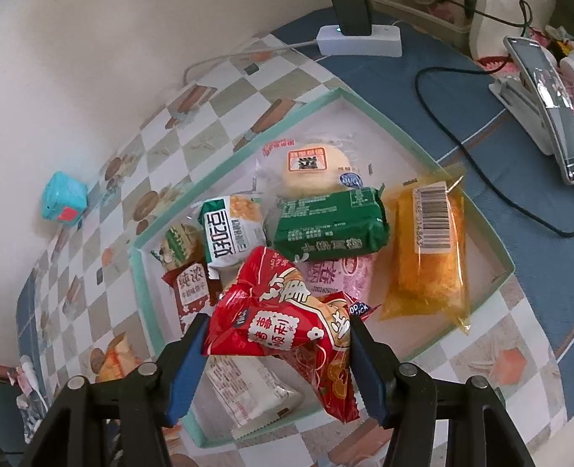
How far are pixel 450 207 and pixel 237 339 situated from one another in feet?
0.480

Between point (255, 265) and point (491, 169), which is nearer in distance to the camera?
point (255, 265)

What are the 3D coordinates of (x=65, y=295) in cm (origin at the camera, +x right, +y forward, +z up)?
(-42.3, 35.4, -11.1)

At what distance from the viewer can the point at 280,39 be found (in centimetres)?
35.8

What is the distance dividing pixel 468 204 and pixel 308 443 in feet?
0.749

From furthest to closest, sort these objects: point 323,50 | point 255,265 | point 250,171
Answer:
point 323,50 → point 250,171 → point 255,265

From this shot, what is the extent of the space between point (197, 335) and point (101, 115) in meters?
0.481

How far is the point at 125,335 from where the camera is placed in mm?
266

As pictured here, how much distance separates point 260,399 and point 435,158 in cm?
25.6

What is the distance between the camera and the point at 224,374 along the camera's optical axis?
183mm

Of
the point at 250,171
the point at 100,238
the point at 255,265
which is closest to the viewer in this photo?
the point at 255,265

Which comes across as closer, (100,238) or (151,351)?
(151,351)

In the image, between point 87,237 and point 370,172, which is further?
point 87,237

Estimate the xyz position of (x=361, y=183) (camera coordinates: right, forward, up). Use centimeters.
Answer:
(5.6, 18.9, 3.8)

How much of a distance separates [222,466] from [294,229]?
239 mm

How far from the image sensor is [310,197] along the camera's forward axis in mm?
192

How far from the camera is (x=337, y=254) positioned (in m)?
0.167

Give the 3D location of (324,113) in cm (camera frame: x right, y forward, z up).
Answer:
(4.0, 25.2, 12.7)

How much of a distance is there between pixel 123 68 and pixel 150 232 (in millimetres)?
316

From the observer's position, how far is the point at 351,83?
0.271 m

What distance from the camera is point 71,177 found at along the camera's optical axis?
0.391 meters

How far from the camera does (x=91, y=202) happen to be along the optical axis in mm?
407

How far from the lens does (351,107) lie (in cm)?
24.1
